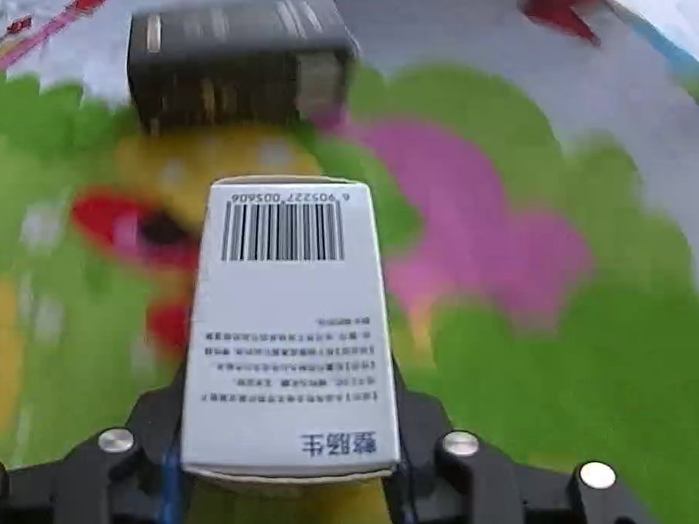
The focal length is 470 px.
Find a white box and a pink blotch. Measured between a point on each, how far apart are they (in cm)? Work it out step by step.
White box: pixel (290, 377), depth ≈ 8.4 cm
Pink blotch: pixel (523, 260), depth ≈ 14.3 cm
Offset in the image plane ≈ 8.0 cm
Depth offset = 14.3 − 8.4 = 5.9 cm
Total distance = √(offset in the image plane² + depth offset²) = √(8.0² + 5.9²) = 9.9 cm
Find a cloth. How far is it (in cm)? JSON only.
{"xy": [621, 274], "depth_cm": 13.2}
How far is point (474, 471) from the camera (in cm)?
6.8
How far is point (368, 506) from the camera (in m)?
0.103
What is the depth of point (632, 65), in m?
0.158
